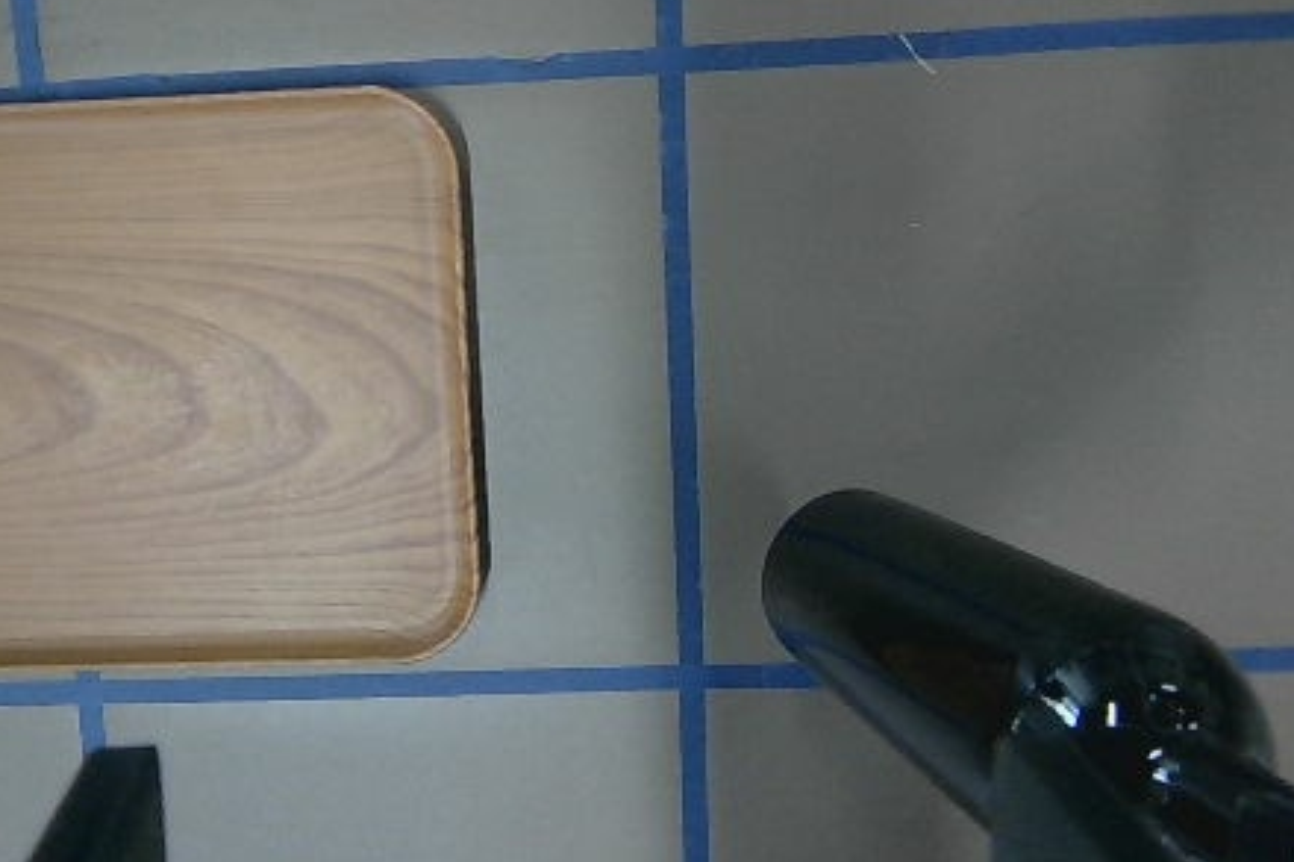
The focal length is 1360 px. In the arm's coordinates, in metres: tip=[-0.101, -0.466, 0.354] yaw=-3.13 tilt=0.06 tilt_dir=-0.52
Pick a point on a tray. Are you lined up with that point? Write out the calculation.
Tray: at (92, 383)
Spot straight below the gripper: (553, 357)
Error right in the picture ≈ -0.180 m
Error up in the picture ≈ -0.008 m
Picture right, in the arm's axes = (cos(yaw), sin(yaw)) = (cos(-3.13), sin(-3.13)) = (-1.000, -0.012)
Picture up, in the arm's axes = (-sin(yaw), cos(yaw)) = (0.012, -1.000)
Move = error right × picture right + error up × picture up = -0.180 × (-1.000, -0.012) + (-0.008) × (0.012, -1.000) = (0.180, 0.010) m
New position = tip + move = (-0.101, -0.466) + (0.180, 0.010) = (0.079, -0.456) m
Distance to move = √(0.180² + 0.010²) = 0.180 m
Lined up (within 0.02 m)? 0.180 ≥ 0.02, so no
